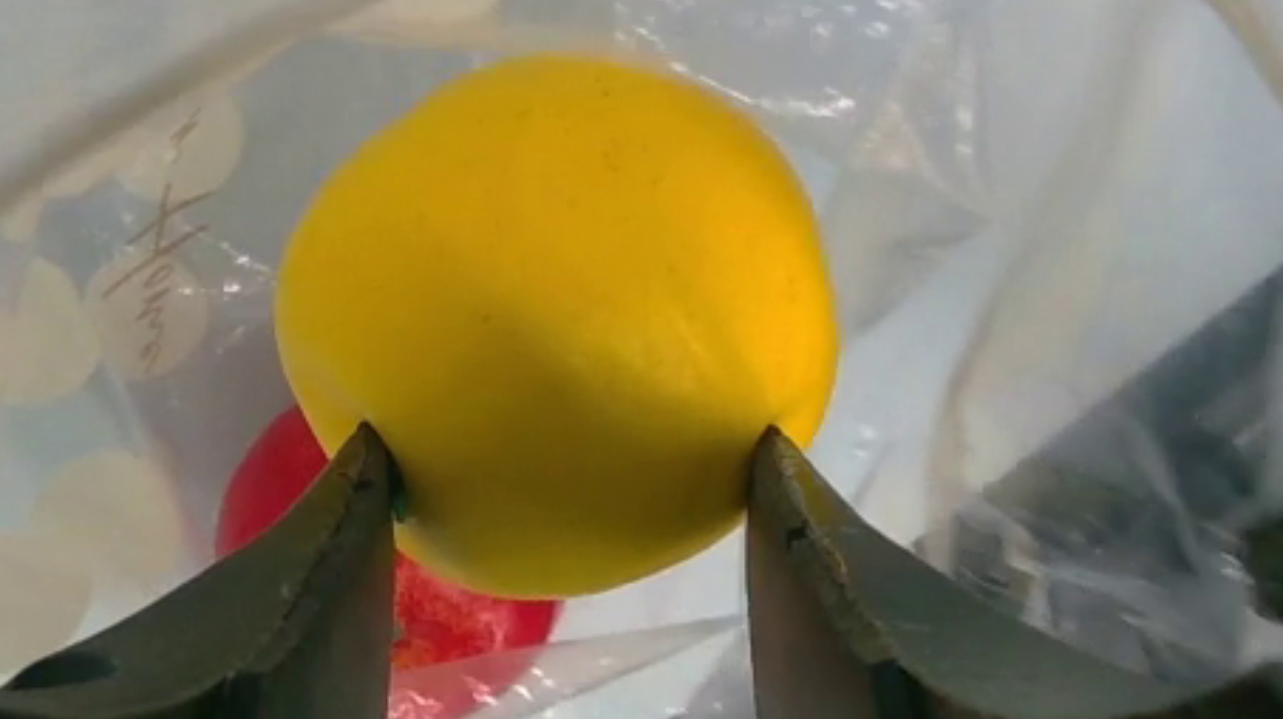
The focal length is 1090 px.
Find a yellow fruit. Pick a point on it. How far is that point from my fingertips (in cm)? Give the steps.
Where the fingertips would meet: at (583, 434), depth ≈ 14.9 cm
Yellow fruit: at (559, 281), depth ≈ 12.5 cm
Ahead = object depth - fingertip depth = 12.5 - 14.9 = -2.4 cm
Right of the fingertips ≈ -0.2 cm
Down from the fingertips ≈ -2.0 cm
Total distance = sqrt(ahead^2 + right^2 + down^2) = sqrt((-2.4)^2 + (-0.2)^2 + (-2.0)^2) = 3.1 cm
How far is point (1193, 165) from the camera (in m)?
0.316
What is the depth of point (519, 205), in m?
0.127
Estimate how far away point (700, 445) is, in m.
0.130
